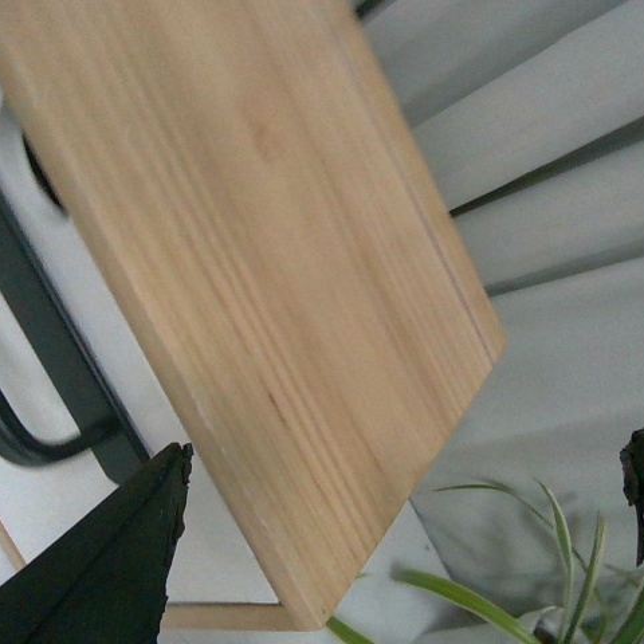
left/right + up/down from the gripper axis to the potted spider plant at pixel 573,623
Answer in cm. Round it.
18cm to the right, then 36cm down
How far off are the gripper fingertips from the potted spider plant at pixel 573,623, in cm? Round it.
about 44cm
